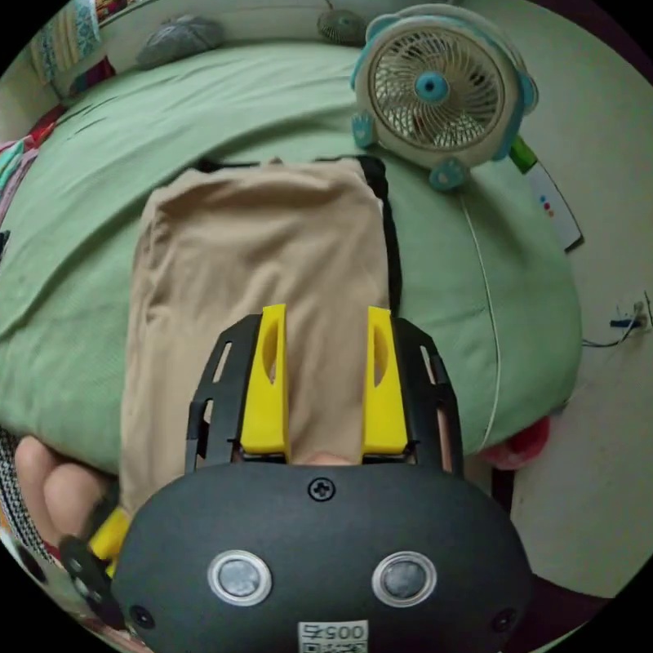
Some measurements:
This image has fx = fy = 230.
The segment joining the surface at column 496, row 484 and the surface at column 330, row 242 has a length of 1286 mm.
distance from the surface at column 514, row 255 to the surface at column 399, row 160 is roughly 275 mm
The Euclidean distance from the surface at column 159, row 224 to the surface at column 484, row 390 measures 469 mm.
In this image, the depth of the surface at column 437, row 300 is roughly 283 mm.
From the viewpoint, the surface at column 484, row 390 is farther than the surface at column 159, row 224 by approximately 69 mm.
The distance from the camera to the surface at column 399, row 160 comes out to 336 mm.
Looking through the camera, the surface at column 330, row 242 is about 235 mm away.
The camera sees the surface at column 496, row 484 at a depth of 756 mm.
